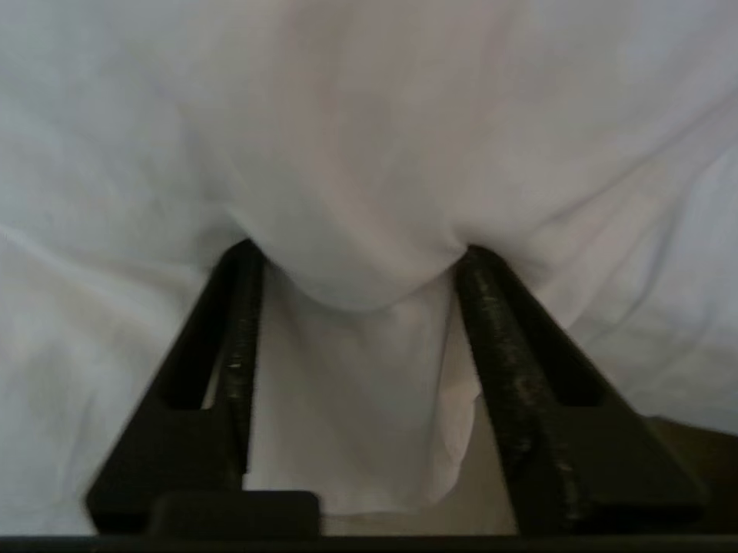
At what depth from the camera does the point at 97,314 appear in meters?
0.149

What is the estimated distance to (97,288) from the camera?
148 mm

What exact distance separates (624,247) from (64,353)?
180 millimetres

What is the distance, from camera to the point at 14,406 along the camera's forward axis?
0.146m

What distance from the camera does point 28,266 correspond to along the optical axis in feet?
0.474

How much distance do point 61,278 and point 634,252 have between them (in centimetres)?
18.1

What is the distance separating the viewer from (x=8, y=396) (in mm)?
146

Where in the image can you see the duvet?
[337, 193]

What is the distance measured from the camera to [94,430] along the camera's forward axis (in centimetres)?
15.1

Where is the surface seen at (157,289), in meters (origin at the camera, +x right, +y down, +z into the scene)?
(-0.065, 0.004, 0.148)

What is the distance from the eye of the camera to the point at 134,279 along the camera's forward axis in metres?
0.148

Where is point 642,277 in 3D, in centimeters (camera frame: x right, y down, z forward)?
(8.7, 0.0, 16.9)

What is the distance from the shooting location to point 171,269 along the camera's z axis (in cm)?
14.3
